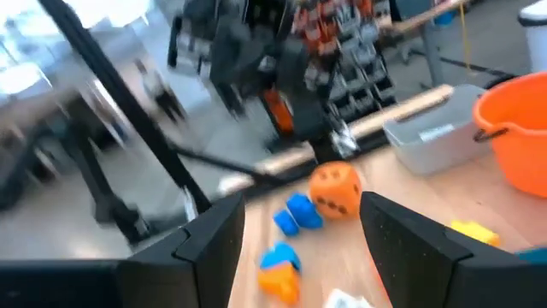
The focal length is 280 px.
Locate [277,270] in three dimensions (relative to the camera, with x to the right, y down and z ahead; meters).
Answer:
(0.005, 0.190, 0.456)

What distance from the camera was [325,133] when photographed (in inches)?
26.12

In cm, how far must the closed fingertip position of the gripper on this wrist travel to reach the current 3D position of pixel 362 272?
36.9

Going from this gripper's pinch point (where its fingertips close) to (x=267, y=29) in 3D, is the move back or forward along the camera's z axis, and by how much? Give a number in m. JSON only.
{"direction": "forward", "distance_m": 0.211}

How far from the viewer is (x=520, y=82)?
0.409 metres

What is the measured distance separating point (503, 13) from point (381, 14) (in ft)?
7.830

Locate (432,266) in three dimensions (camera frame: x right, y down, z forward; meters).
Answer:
(0.037, 0.026, 0.063)

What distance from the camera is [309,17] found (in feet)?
6.553

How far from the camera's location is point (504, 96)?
16.50 inches

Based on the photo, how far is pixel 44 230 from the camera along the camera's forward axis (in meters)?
4.189

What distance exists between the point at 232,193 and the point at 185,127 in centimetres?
460.0

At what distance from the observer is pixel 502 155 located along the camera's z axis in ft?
1.271

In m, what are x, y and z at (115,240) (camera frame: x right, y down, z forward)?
(-1.686, 0.901, 2.908)

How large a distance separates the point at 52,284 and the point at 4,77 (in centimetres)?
584.6

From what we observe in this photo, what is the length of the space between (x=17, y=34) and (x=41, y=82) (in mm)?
683

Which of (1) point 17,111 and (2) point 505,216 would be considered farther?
(1) point 17,111

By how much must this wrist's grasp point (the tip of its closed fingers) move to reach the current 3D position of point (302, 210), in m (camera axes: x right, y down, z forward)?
(0.042, 0.086, 0.415)

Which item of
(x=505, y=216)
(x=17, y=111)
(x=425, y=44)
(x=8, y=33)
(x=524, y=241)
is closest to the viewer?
(x=524, y=241)

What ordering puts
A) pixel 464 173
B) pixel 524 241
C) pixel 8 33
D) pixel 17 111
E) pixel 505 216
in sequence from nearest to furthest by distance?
pixel 524 241
pixel 505 216
pixel 464 173
pixel 8 33
pixel 17 111

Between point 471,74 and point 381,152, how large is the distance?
2513 millimetres

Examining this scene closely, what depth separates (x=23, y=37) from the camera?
3.983 meters

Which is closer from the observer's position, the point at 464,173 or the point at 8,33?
the point at 464,173

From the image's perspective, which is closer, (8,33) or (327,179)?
(327,179)

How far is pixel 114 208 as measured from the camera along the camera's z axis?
2.453 feet

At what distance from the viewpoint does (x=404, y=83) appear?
9.855 feet

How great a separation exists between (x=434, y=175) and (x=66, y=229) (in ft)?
15.601

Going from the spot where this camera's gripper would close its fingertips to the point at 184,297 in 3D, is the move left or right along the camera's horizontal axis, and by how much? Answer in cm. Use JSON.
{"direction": "left", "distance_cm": 2.8}
